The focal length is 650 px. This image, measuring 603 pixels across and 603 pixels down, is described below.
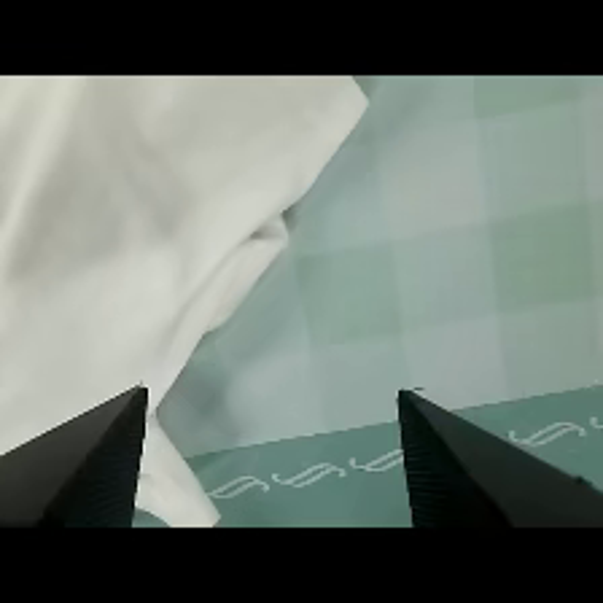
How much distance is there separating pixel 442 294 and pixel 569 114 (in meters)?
0.082

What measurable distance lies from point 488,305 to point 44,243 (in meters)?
0.182

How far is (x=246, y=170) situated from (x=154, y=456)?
0.125 meters

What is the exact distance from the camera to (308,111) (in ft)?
0.806

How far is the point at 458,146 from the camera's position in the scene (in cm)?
24.7

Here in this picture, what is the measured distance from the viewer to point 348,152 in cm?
24.9

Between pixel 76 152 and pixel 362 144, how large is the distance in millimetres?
111

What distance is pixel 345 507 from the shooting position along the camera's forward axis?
0.288 m

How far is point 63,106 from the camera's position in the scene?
0.248 meters

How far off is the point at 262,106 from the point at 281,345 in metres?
0.096

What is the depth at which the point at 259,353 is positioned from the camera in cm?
27.1

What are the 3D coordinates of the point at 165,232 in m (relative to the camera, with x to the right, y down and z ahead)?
(-0.046, -0.032, 0.259)

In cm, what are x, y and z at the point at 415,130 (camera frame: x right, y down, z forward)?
(5.1, -6.9, 24.6)

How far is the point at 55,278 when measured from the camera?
265 mm

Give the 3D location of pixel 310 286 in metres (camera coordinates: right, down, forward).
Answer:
(0.012, -0.010, 0.263)

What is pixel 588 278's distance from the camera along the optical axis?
25.9 cm

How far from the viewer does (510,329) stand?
0.265 metres

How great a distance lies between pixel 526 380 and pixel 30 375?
0.208 metres
